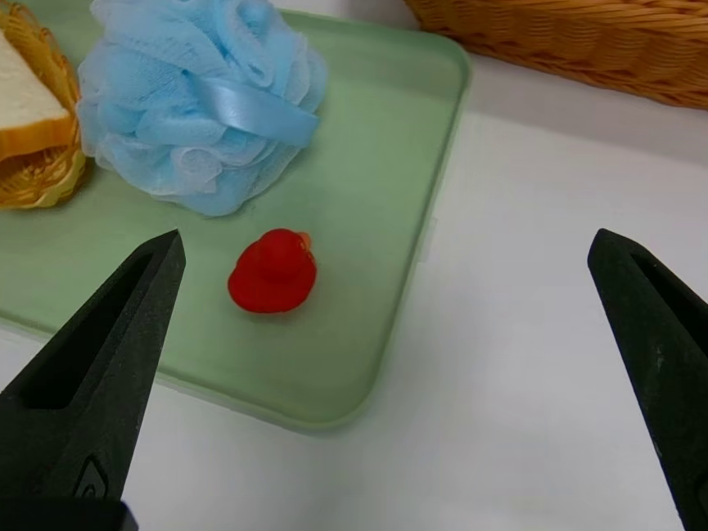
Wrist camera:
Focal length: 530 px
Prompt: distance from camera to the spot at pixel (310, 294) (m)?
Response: Roughly 0.306 metres.

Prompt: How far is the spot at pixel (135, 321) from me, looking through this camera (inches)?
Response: The depth is 3.5 inches.

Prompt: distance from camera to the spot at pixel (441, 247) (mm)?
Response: The spot at pixel (441, 247) sits about 312 millimetres away.

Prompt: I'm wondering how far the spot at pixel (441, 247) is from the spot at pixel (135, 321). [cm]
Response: About 24.0 centimetres, straight-line.

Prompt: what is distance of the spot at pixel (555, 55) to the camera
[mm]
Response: I'd estimate 335 millimetres.

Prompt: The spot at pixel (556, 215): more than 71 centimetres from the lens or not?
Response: No

